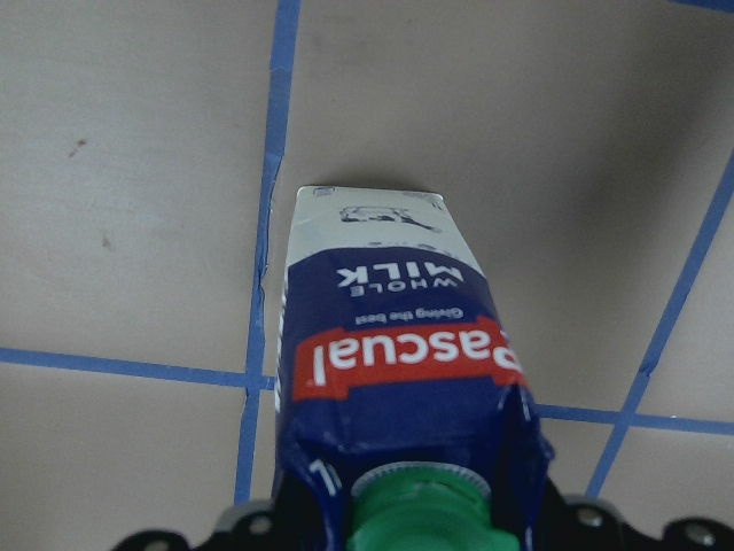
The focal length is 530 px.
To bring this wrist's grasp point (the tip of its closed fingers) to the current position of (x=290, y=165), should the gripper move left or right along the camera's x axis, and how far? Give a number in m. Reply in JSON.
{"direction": "left", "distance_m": 0.051}

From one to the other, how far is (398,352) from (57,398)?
0.920ft

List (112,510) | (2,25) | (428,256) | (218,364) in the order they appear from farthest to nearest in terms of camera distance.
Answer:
1. (112,510)
2. (218,364)
3. (2,25)
4. (428,256)

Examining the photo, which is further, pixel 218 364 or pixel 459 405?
pixel 218 364

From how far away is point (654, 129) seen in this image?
266mm

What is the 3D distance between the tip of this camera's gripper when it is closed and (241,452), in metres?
0.212

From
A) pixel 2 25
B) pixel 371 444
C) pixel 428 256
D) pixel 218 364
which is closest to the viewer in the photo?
pixel 371 444

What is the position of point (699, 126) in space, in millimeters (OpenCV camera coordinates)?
(165, -75, 267)

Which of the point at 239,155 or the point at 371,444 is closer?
the point at 371,444

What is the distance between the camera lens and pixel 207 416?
1.077 feet

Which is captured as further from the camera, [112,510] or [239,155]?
[112,510]

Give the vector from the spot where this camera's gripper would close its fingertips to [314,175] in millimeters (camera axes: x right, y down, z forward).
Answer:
(-39, -108, 108)

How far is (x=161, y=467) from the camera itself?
344mm

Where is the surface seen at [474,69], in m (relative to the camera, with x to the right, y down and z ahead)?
(0.049, -0.097, 0.250)

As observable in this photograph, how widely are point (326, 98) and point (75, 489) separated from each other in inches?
11.77

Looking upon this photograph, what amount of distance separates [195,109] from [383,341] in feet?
0.589

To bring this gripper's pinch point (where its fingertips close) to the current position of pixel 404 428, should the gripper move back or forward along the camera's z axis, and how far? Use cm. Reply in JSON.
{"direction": "back", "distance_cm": 4.9}

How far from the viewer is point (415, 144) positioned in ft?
0.866

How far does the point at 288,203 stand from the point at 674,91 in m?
0.198

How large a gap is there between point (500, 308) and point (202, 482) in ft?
0.734

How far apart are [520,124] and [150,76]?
0.578ft

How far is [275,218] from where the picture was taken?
27.7 centimetres

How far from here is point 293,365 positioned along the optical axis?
0.126 metres

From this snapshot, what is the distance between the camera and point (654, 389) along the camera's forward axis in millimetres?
336

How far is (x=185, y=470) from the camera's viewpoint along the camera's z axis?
1.134 ft

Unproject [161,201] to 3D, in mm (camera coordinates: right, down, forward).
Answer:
(-105, -38, 270)

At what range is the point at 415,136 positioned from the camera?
0.262m
